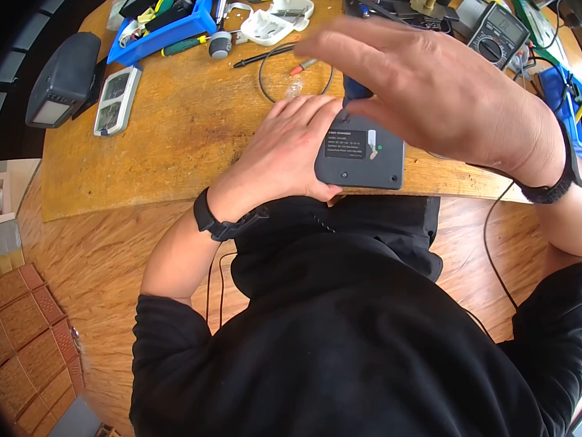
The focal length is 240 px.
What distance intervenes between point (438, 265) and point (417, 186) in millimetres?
228

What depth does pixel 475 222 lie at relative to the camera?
3.358 ft

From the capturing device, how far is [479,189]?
0.992 ft

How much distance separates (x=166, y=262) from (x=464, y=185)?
462 mm

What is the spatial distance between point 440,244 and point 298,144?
1.170m

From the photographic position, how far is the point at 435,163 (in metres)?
0.309

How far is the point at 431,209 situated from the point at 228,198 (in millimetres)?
423

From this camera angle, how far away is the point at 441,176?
31.1 centimetres

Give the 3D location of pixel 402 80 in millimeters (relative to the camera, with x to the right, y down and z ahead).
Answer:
(55, -74, 98)

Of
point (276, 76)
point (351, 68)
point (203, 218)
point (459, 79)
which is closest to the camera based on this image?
point (459, 79)

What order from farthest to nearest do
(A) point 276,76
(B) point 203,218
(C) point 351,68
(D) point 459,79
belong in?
(A) point 276,76
(B) point 203,218
(C) point 351,68
(D) point 459,79

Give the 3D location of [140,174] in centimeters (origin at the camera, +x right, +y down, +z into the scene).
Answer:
(-28.3, -8.6, 37.3)

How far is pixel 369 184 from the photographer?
301 millimetres

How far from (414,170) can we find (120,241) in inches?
70.67

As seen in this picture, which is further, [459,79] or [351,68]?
[351,68]

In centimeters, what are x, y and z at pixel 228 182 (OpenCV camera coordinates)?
(-7.1, -4.0, 25.8)

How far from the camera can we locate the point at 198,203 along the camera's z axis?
275mm

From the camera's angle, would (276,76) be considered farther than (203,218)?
Yes

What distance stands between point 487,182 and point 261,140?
14.49 inches

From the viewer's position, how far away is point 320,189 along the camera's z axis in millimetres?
293

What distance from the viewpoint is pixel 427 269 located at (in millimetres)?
429

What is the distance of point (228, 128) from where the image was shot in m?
0.341

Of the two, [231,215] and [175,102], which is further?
[175,102]
